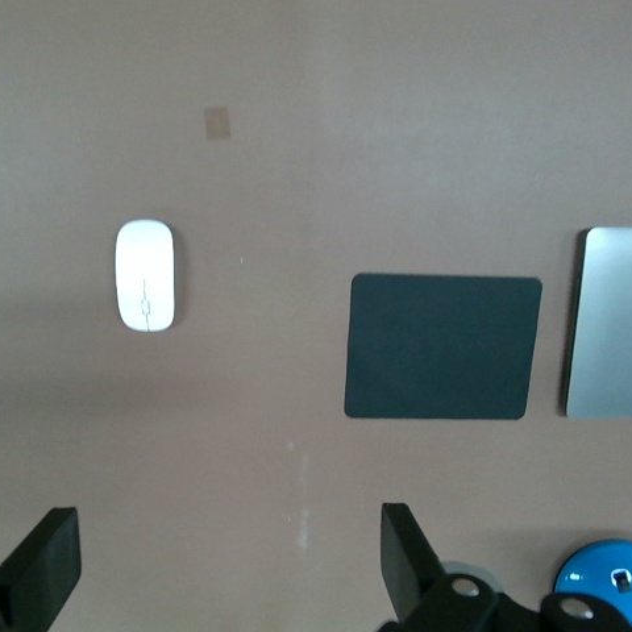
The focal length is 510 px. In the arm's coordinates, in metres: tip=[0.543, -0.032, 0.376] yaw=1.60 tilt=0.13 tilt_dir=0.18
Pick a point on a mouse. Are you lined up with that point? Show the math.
Mouse: at (145, 240)
Spot straight below the gripper: (247, 302)
Offset right in the picture ≈ -0.099 m
Offset up in the picture ≈ 0.068 m
Picture right, in the arm's axes = (cos(yaw), sin(yaw)) = (cos(1.60), sin(1.60)) = (-0.029, 1.000)
Picture up, in the arm's axes = (-sin(yaw), cos(yaw)) = (-1.000, -0.029)
Move = offset right × picture right + offset up × picture up = -0.099 × (-0.029, 1.000) + 0.068 × (-1.000, -0.029) = (-0.065, -0.101) m
Target = tip + move = (0.543, -0.032) + (-0.065, -0.101) = (0.478, -0.133) m
Length of the move = √((-0.065)² + (-0.101)²) = 0.120 m
Lined up (within 0.02 m)? 0.120 ≥ 0.02, so no
